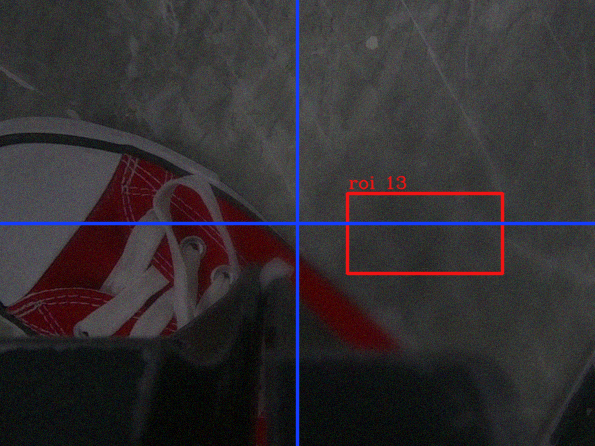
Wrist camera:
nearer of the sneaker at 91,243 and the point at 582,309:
sneaker at 91,243
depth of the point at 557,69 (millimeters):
239
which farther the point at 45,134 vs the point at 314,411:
point at 45,134
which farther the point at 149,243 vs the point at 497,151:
point at 497,151
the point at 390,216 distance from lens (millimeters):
216
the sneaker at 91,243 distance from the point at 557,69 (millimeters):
267
